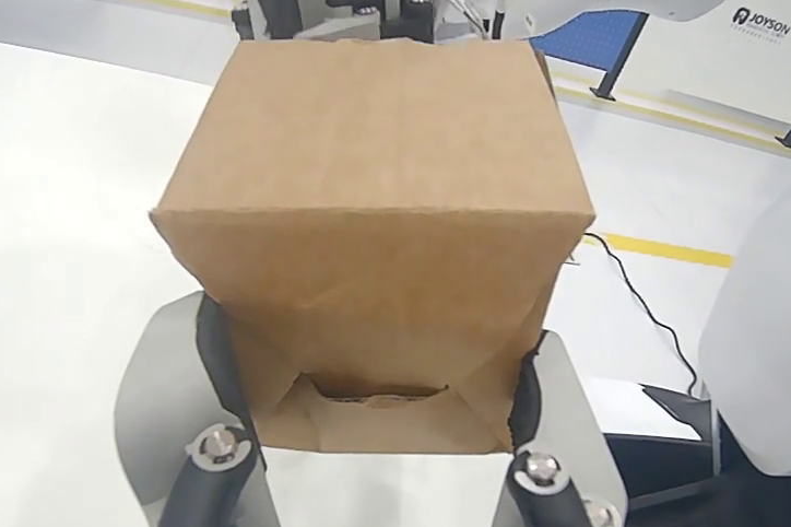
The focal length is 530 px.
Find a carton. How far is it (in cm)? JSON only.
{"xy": [382, 162], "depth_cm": 9.3}
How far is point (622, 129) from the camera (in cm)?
276.0
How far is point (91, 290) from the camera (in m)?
0.37
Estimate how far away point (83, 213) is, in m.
0.43
